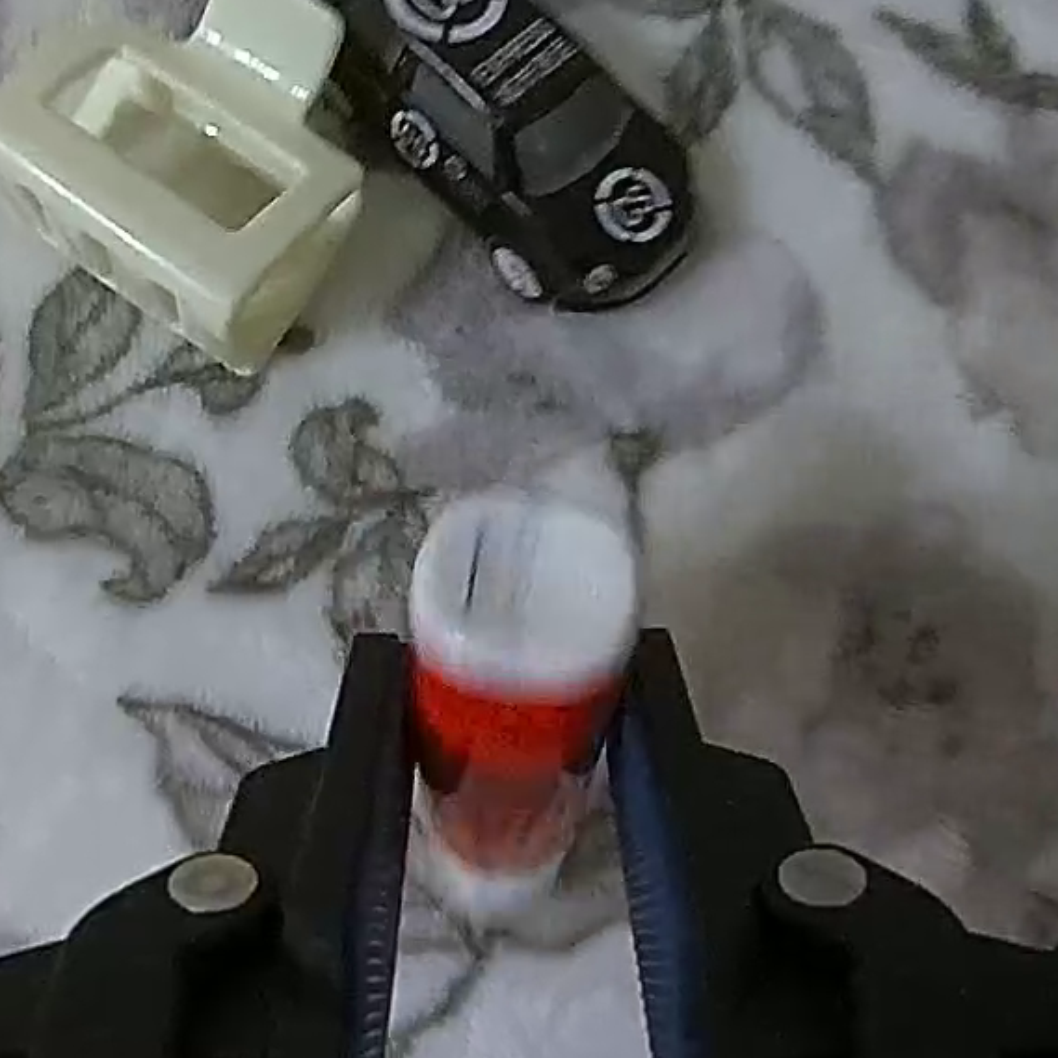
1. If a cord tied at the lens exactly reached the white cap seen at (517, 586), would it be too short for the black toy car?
Yes.
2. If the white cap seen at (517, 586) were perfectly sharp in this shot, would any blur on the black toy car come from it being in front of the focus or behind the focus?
Behind the focus.
